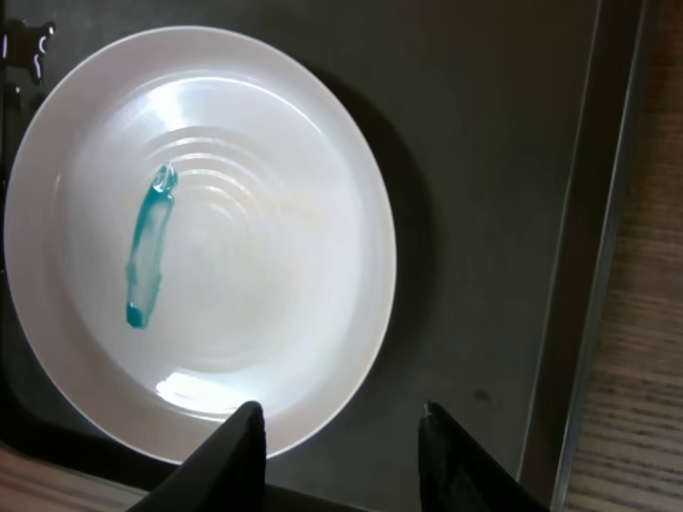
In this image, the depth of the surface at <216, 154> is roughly 0.21 m.
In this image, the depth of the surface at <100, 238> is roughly 0.22 m.
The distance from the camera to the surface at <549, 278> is 0.18 m.
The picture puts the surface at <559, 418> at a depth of 0.18 m.
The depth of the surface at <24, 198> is 0.22 m.
